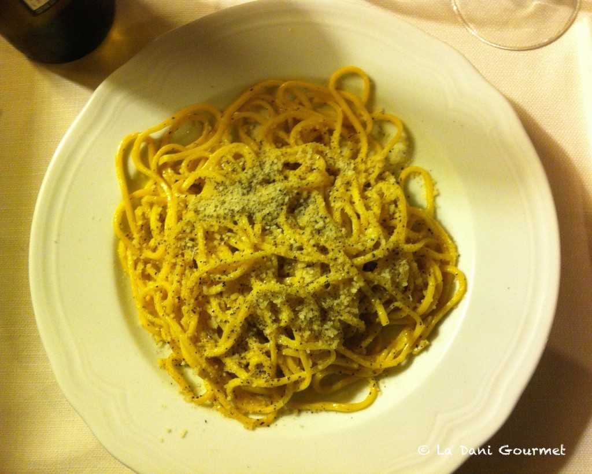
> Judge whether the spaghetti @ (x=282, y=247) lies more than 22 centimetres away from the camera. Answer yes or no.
Yes.
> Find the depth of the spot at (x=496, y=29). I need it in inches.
Estimated at 13.2 inches.
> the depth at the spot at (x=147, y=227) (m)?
That's 0.313 metres.
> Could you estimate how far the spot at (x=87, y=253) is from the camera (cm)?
Around 29.9 centimetres.
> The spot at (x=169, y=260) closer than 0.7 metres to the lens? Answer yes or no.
Yes.
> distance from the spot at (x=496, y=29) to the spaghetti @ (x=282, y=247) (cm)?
17.5 centimetres
